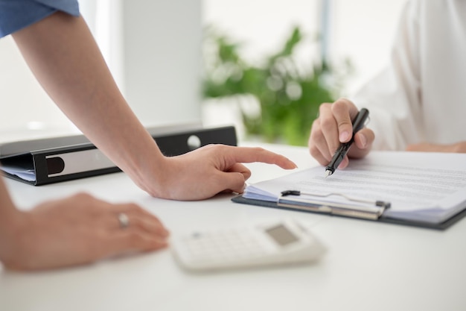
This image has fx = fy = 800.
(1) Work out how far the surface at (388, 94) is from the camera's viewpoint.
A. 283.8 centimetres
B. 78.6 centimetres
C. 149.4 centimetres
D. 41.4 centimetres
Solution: C. 149.4 centimetres
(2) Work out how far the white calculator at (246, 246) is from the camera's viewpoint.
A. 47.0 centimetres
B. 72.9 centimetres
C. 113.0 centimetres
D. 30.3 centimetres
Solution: B. 72.9 centimetres
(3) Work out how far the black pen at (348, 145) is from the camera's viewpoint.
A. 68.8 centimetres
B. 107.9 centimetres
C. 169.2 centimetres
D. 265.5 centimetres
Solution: B. 107.9 centimetres
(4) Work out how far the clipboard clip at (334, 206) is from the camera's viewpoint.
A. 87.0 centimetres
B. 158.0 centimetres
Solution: A. 87.0 centimetres
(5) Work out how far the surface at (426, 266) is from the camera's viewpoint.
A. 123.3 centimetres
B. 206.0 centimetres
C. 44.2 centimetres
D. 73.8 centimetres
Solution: D. 73.8 centimetres
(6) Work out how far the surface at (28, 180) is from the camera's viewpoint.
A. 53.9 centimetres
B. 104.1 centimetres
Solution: B. 104.1 centimetres
